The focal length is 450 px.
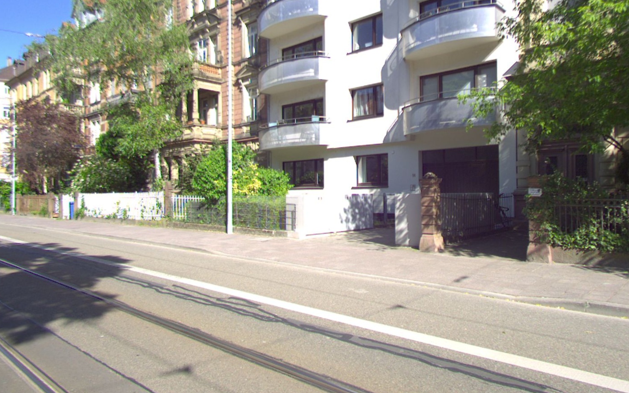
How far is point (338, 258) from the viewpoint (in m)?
10.3

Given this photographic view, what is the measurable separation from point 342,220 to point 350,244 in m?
2.70

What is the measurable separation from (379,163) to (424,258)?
13.2m

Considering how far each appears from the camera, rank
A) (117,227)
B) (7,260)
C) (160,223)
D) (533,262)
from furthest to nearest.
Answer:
(117,227) → (160,223) → (7,260) → (533,262)

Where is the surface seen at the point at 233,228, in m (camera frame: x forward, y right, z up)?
(16.12, -2.82, -1.08)

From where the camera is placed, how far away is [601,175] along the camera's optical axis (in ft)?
41.1

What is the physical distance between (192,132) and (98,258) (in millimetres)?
15060

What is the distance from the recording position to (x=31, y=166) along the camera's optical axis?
3448cm

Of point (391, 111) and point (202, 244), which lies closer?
point (202, 244)

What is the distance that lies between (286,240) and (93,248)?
560 cm

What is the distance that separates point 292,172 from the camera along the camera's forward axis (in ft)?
80.7

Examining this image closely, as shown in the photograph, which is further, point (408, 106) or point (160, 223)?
point (160, 223)

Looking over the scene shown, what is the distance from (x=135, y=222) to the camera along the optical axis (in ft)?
70.8

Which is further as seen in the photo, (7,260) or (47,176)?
(47,176)

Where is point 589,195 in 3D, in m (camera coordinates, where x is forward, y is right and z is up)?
(9.35, 5.98, 0.02)

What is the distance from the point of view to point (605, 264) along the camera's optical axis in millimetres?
7762

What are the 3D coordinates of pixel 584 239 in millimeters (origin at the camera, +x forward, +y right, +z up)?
(8007, 5014, -773)

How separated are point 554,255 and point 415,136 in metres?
9.58

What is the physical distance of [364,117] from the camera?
1903 cm

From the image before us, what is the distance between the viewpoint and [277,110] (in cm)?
2323

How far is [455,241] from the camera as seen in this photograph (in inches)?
451

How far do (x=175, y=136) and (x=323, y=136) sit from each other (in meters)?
9.48

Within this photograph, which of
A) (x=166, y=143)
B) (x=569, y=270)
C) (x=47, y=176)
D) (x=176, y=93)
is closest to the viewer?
(x=569, y=270)
